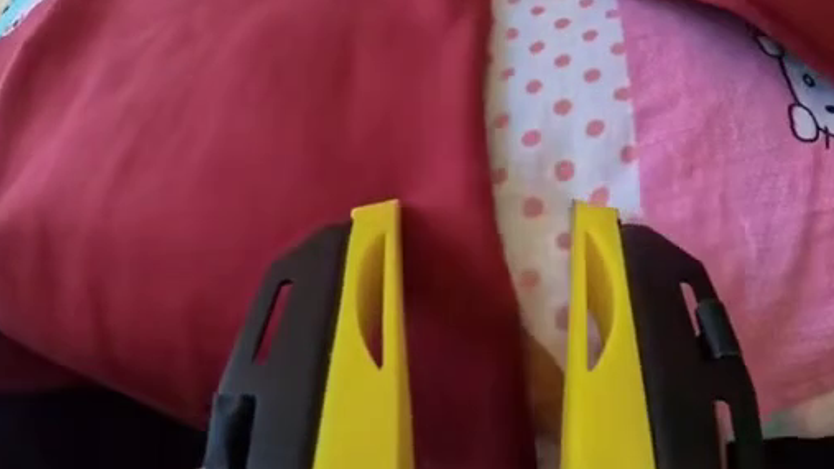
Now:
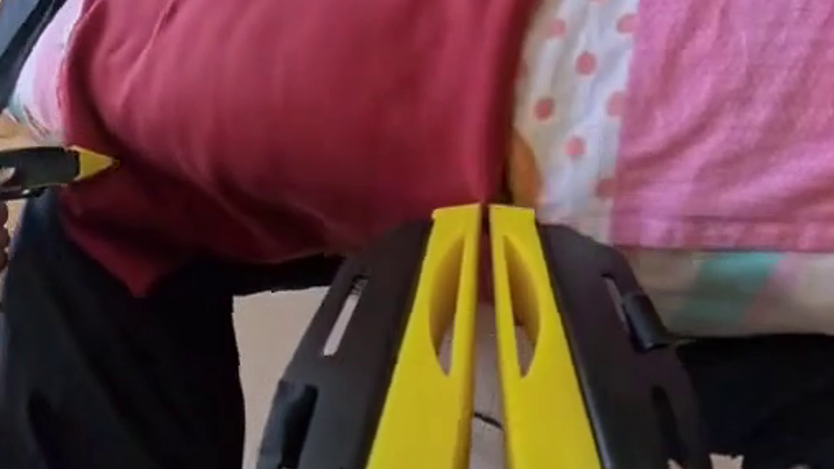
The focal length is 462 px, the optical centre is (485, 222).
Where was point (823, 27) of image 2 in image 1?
[806, 192]
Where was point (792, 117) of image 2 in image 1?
[796, 285]
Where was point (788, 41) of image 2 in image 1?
[782, 214]
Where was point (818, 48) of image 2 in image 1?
[806, 215]
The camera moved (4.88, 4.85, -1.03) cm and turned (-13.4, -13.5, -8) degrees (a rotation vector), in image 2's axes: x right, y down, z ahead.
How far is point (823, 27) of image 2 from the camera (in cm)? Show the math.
Match in image 1: (806, 192)
Lens distortion: too large to triangulate
Depth ≈ 14.1 cm
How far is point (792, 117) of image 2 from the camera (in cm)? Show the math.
Match in image 1: (796, 285)
Lens distortion: too large to triangulate
Depth ≈ 14.3 cm
